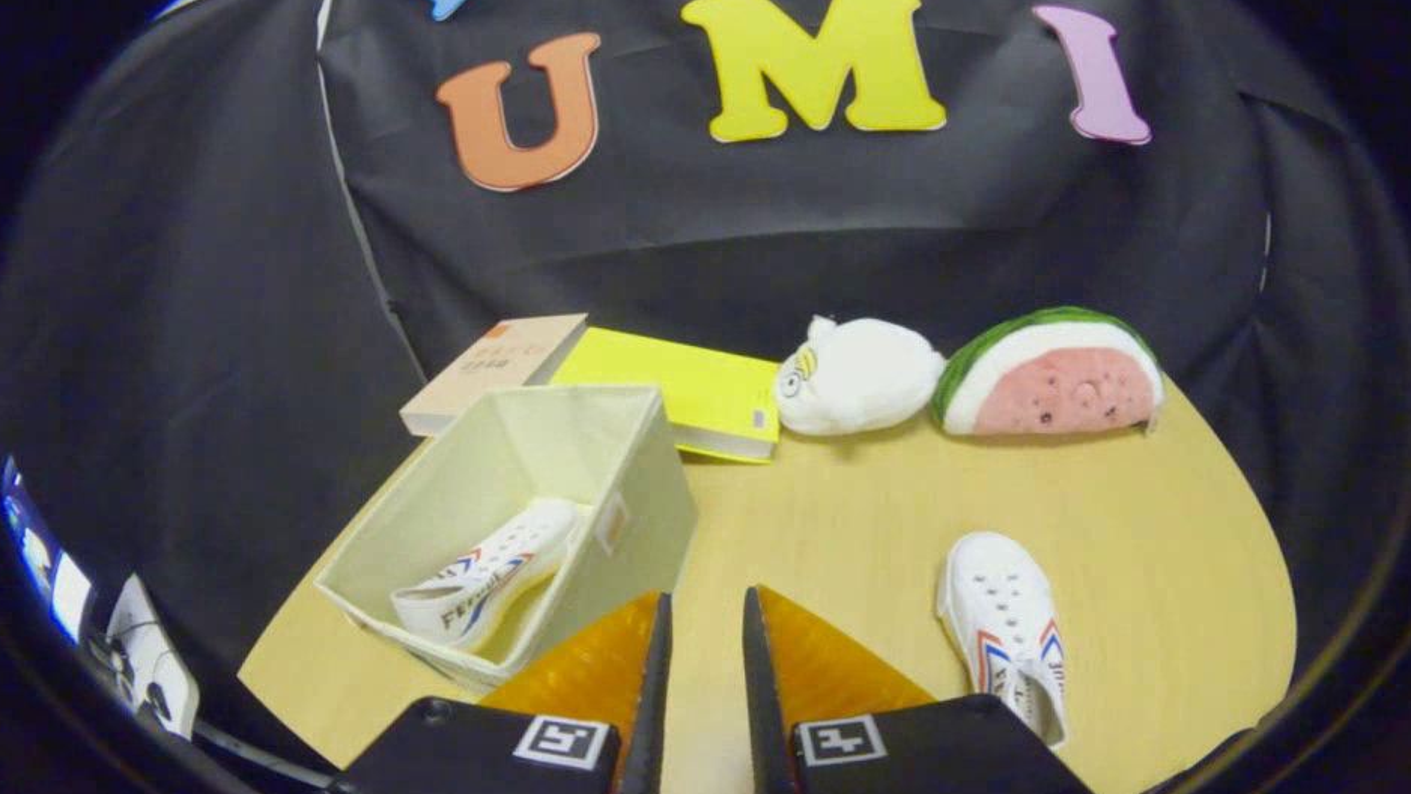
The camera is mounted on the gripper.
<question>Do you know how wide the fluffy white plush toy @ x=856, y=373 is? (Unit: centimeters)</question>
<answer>18.4 cm</answer>
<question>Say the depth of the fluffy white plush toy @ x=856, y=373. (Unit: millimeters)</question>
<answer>492 mm</answer>
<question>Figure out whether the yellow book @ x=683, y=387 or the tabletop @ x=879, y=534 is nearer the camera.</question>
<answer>the tabletop</answer>
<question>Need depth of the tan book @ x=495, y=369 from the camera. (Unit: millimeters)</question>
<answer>570 mm</answer>
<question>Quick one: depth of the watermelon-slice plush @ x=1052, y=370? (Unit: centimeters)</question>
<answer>41.0 cm</answer>
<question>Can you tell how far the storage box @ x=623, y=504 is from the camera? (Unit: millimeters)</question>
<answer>307 mm</answer>
